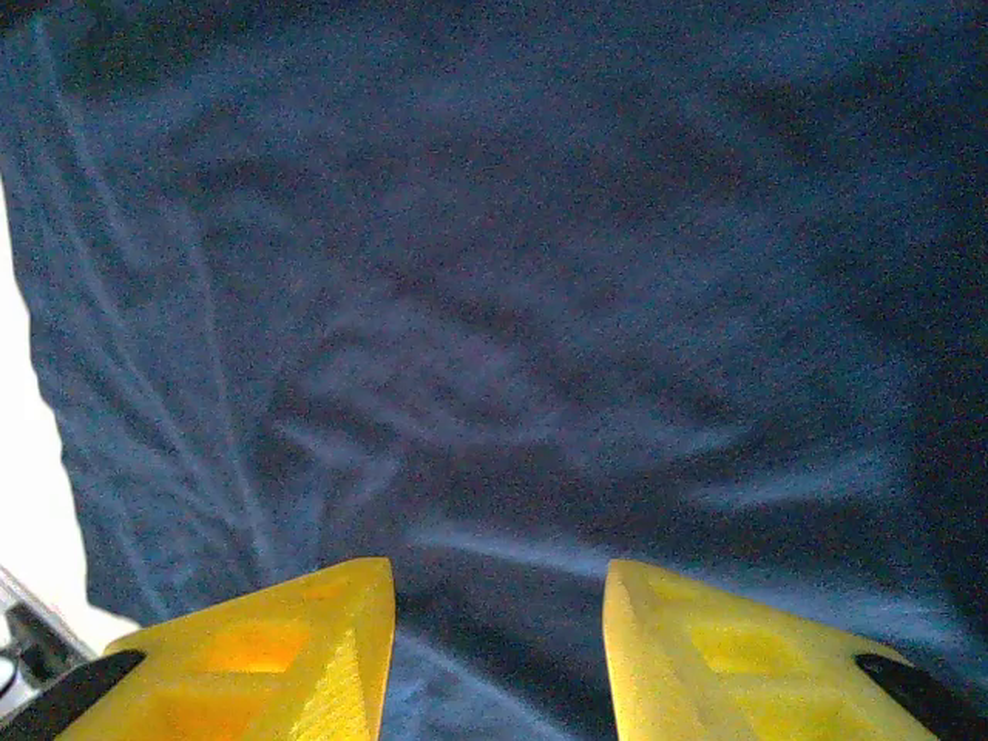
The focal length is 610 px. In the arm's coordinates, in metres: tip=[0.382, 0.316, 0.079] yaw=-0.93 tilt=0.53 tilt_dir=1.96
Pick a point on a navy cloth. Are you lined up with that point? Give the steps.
Navy cloth: pixel (499, 297)
Spot straight below the gripper: (621, 443)
Offset right in the image ~ -0.032 m
Offset up in the image ~ 0.031 m
Image right, in the arm's axes = (cos(yaw), sin(yaw)) = (cos(-0.93), sin(-0.93)) = (0.598, -0.802)
Image up, in the arm's axes = (-sin(yaw), cos(yaw)) = (0.802, 0.598)
Move = offset right * image right + offset up * image up = -0.032 * (0.598, -0.802) + 0.031 * (0.802, 0.598) = (0.006, 0.044) m
Goal = tip + move = (0.382, 0.316) + (0.006, 0.044) = (0.388, 0.360) m
Distance to move = sqrt(0.006**2 + 0.044**2) = 0.044 m
Lined up (within 0.02 m)? 0.044 >= 0.02, so no
